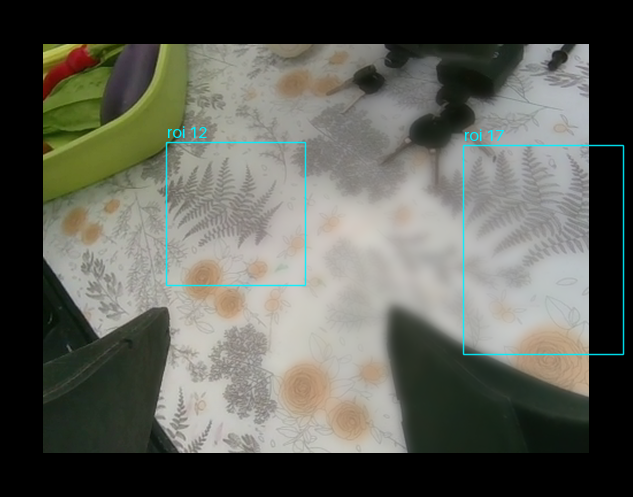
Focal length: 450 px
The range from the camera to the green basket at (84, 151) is 18.2 inches.
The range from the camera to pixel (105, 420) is 3.6 inches.
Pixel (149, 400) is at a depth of 4.9 inches.
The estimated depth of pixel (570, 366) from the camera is 11.8 inches.
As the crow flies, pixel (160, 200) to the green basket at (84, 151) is 3.7 inches.
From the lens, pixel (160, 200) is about 19.1 inches away.
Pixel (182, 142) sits 20.3 inches from the camera.
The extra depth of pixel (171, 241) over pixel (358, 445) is 5.4 inches.
